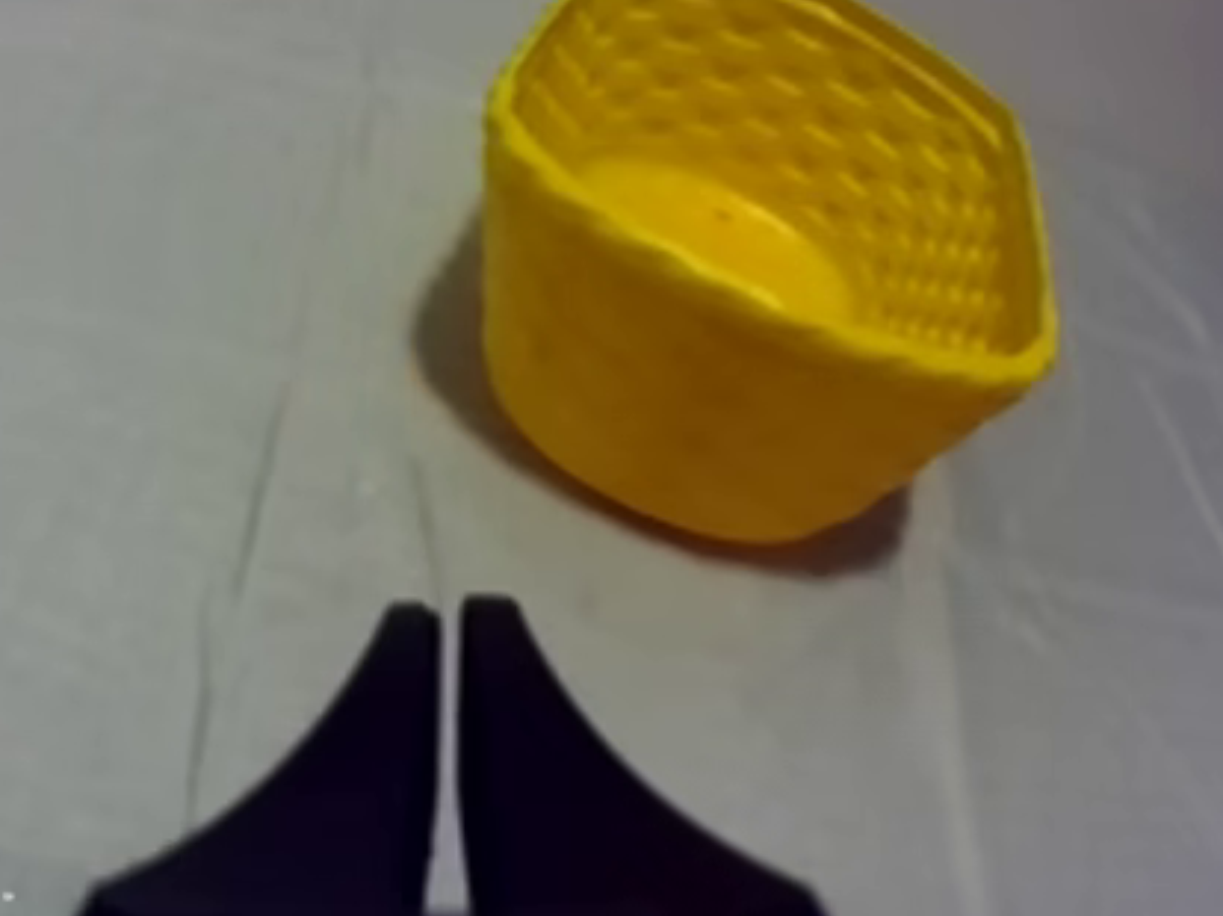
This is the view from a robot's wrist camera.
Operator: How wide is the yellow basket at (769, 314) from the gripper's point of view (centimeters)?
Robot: 16.1 centimeters
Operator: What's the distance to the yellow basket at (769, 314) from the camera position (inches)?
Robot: 10.7 inches
